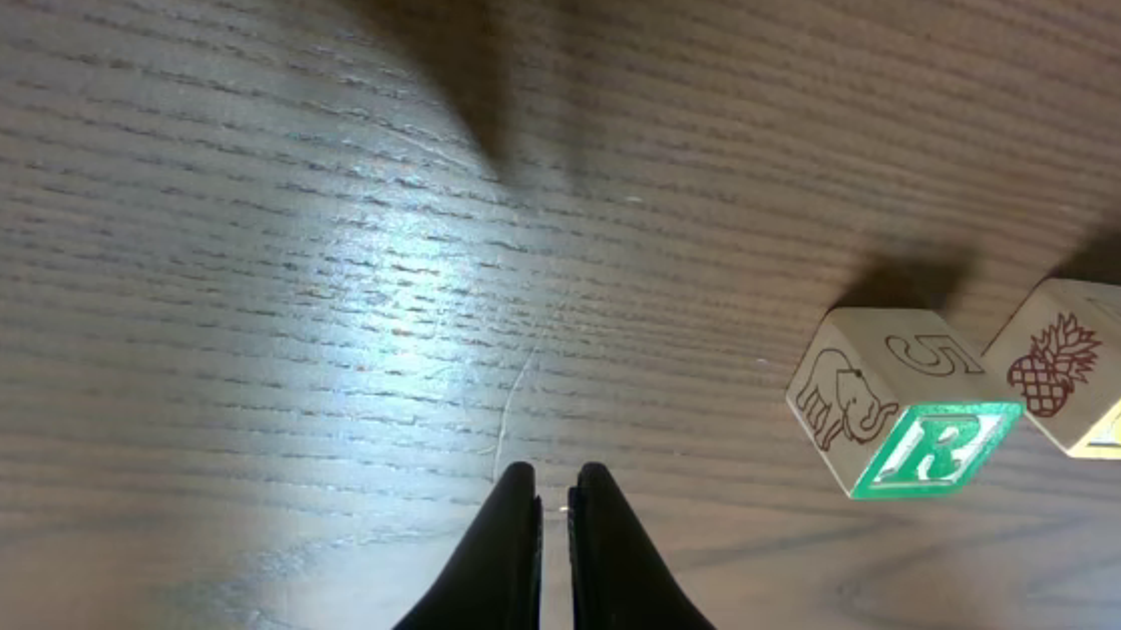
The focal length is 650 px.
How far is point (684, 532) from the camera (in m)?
0.193
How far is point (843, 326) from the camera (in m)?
0.146
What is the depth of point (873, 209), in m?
0.134
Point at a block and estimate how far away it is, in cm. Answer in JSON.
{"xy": [899, 406], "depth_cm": 12.7}
